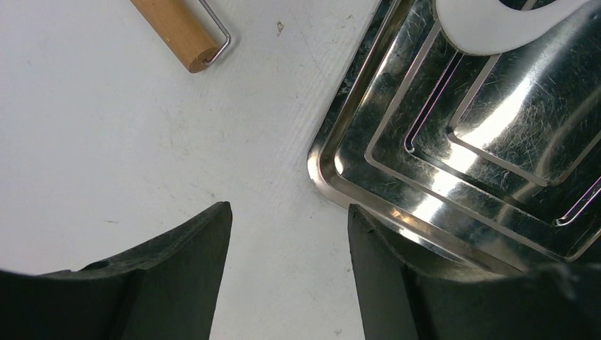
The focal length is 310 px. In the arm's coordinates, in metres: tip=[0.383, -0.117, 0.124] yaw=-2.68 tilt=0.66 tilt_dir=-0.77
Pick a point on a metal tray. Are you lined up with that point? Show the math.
Metal tray: pixel (458, 145)
Where the gripper would land if it went straight down: (327, 158)
Gap right in the image ≈ 0.098 m
Gap up in the image ≈ 0.016 m
Image right, in the arm's axes = (cos(yaw), sin(yaw)) = (cos(-2.68), sin(-2.68)) = (-0.895, -0.445)
Image up, in the arm's axes = (-sin(yaw), cos(yaw)) = (0.445, -0.895)
Move = gap right · image right + gap up · image up = 0.098 · (-0.895, -0.445) + 0.016 · (0.445, -0.895) = (-0.081, -0.058) m
Target = tip + move = (0.383, -0.117) + (-0.081, -0.058) = (0.302, -0.175) m
Length of the move = √((-0.081)² + (-0.058)²) = 0.100 m
Lined up (within 0.02 m)? 0.100 ≥ 0.02, so no
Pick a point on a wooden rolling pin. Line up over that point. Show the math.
Wooden rolling pin: pixel (171, 20)
Where the gripper would land if it went straight down: (327, 158)
Gap right in the image ≈ -0.117 m
Gap up in the image ≈ 0.106 m
Image right, in the arm's axes = (cos(yaw), sin(yaw)) = (cos(-2.68), sin(-2.68)) = (-0.895, -0.445)
Image up, in the arm's axes = (-sin(yaw), cos(yaw)) = (0.445, -0.895)
Move = gap right · image right + gap up · image up = -0.117 · (-0.895, -0.445) + 0.106 · (0.445, -0.895) = (0.152, -0.043) m
Target = tip + move = (0.383, -0.117) + (0.152, -0.043) = (0.535, -0.160) m
Length of the move = √(0.152² + (-0.043)²) = 0.158 m
Already lined up (within 0.02 m)? 0.158 ≥ 0.02, so no
